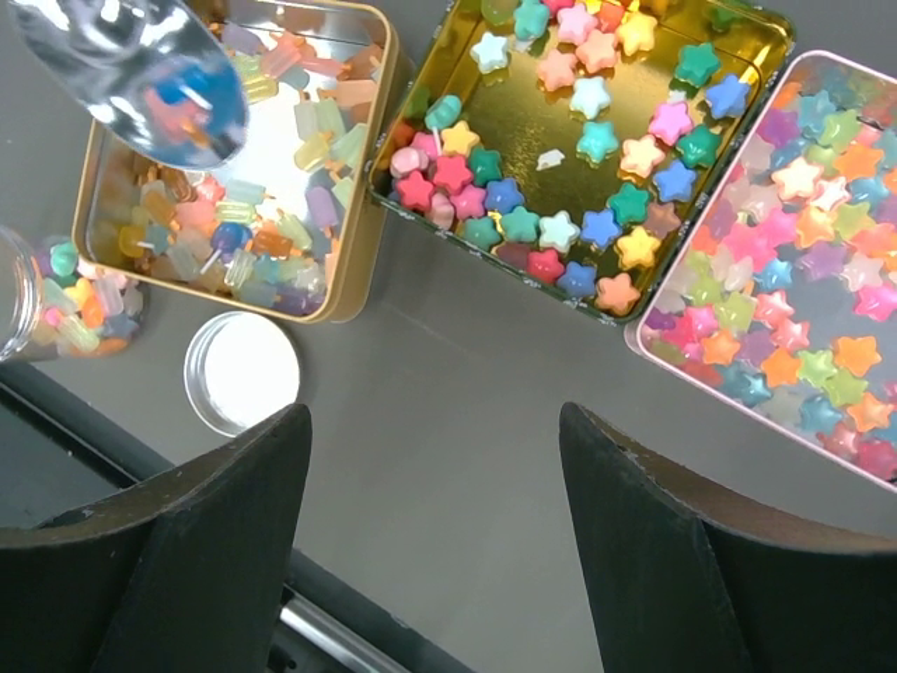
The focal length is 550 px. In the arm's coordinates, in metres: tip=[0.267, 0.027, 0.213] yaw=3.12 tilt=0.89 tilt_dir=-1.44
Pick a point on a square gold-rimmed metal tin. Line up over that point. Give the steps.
Square gold-rimmed metal tin: at (519, 119)
Going straight down, the gripper lands at: (499, 374)
Error right in the image ≈ 0.013 m
Error up in the image ≈ 0.157 m
Image right, in the arm's axes = (cos(yaw), sin(yaw)) = (cos(3.12), sin(3.12)) = (-1.000, 0.022)
Image up, in the arm's axes = (-sin(yaw), cos(yaw)) = (-0.022, -1.000)
Move = error right * image right + error up * image up = 0.013 * (-1.000, 0.022) + 0.157 * (-0.022, -1.000) = (-0.016, -0.157) m
Goal = tip + move = (0.267, 0.027) + (-0.016, -0.157) = (0.251, -0.130) m
Distance to move = sqrt((-0.016)^2 + (-0.157)^2) = 0.158 m
Already lined up (within 0.02 m)? 0.158 >= 0.02, so no
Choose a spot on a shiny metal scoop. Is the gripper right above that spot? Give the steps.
Shiny metal scoop: at (138, 62)
Going straight down, the gripper lands at: (499, 374)
Error right in the image ≈ -0.128 m
Error up in the image ≈ 0.129 m
Image right, in the arm's axes = (cos(yaw), sin(yaw)) = (cos(3.12), sin(3.12)) = (-1.000, 0.022)
Image up, in the arm's axes = (-sin(yaw), cos(yaw)) = (-0.022, -1.000)
Move = error right * image right + error up * image up = -0.128 * (-1.000, 0.022) + 0.129 * (-0.022, -1.000) = (0.125, -0.132) m
Goal = tip + move = (0.267, 0.027) + (0.125, -0.132) = (0.392, -0.105) m
Distance to move = sqrt(0.125^2 + (-0.132)^2) = 0.182 m
Lined up (within 0.02 m)? 0.182 >= 0.02, so no
